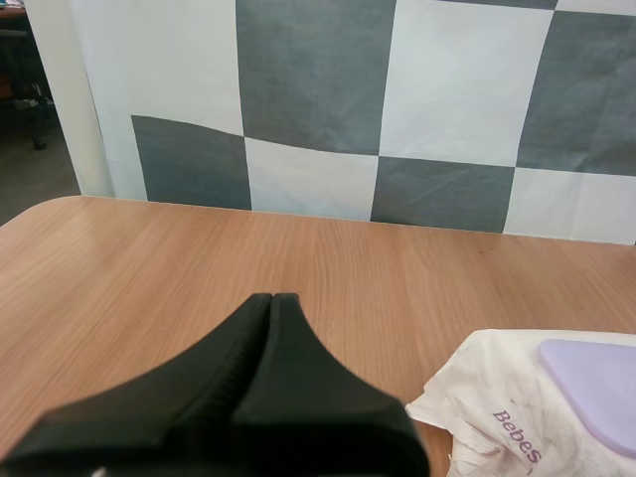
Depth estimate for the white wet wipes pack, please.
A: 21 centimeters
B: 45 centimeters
A
